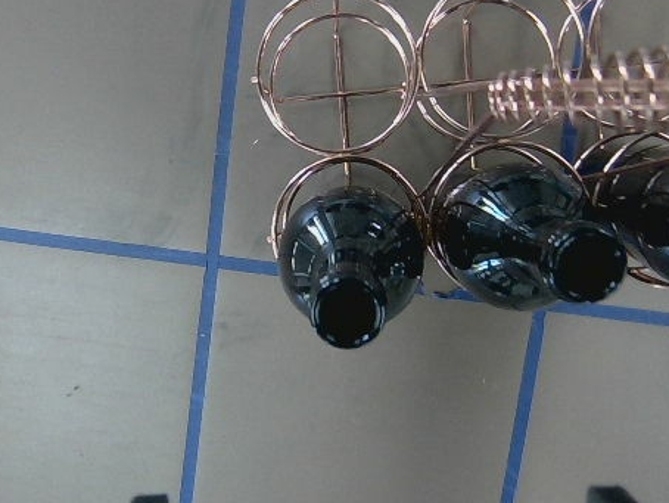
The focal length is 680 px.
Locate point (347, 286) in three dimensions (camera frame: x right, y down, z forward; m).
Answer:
(0.004, 0.012, 0.236)

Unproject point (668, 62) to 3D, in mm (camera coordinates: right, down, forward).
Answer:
(78, -44, 159)

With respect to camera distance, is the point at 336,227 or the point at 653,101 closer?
the point at 653,101

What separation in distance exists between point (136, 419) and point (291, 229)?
25.7 cm

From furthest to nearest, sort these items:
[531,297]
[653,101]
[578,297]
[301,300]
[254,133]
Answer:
[254,133], [301,300], [531,297], [578,297], [653,101]

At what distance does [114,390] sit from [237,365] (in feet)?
0.317

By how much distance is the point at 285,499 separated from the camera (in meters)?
0.513

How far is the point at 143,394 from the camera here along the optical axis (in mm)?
509

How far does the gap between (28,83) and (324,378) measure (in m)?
0.301

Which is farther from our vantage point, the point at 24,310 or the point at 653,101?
the point at 24,310

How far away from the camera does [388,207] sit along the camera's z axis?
0.329m

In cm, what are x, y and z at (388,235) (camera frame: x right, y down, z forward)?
(2.5, -0.8, 31.7)

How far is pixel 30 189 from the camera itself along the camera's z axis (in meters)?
0.494

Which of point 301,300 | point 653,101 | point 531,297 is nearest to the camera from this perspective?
point 653,101

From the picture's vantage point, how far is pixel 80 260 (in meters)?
0.499

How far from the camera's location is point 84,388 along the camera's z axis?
51.1cm

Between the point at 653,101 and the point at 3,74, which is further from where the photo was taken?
the point at 3,74

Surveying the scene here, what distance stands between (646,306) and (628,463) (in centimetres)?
11.7

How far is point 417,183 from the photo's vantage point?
478 mm

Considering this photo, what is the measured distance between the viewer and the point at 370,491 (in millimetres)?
509

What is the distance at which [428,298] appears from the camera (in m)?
0.488

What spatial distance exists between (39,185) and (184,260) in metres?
0.119

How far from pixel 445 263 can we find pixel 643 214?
3.91 inches
